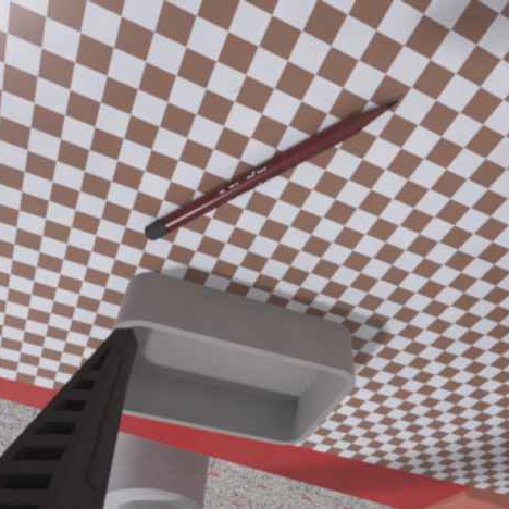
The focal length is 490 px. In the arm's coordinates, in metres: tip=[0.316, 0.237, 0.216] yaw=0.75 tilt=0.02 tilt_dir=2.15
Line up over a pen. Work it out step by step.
Pen: at (265, 172)
Going straight down, the gripper lands at: (334, 91)
Error right in the image ≈ -0.026 m
Error up in the image ≈ -0.031 m
Image right, in the arm's axes = (cos(yaw), sin(yaw)) = (cos(0.75), sin(0.75)) = (0.732, 0.682)
Image up, in the arm's axes = (-sin(yaw), cos(yaw)) = (-0.682, 0.732)
Move = error right × image right + error up × image up = -0.026 × (0.732, 0.682) + (-0.031) × (-0.682, 0.732) = (0.002, -0.040) m
New position = tip + move = (0.316, 0.237) + (0.002, -0.040) = (0.318, 0.197) m
Length of the move = √(0.002² + (-0.040)²) = 0.040 m
Already lined up (within 0.02 m)? 0.040 ≥ 0.02, so no
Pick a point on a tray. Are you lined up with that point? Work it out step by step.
Tray: at (227, 374)
Going straight down, the gripper lands at: (334, 91)
Error right in the image ≈ -0.055 m
Error up in the image ≈ -0.184 m
Image right, in the arm's axes = (cos(yaw), sin(yaw)) = (cos(0.75), sin(0.75)) = (0.732, 0.682)
Image up, in the arm's axes = (-sin(yaw), cos(yaw)) = (-0.682, 0.732)
Move = error right × image right + error up × image up = -0.055 × (0.732, 0.682) + (-0.184) × (-0.682, 0.732) = (0.085, -0.172) m
New position = tip + move = (0.316, 0.237) + (0.085, -0.172) = (0.401, 0.065) m
Length of the move = √(0.085² + (-0.172)²) = 0.192 m
Lined up (within 0.02 m)? 0.192 ≥ 0.02, so no
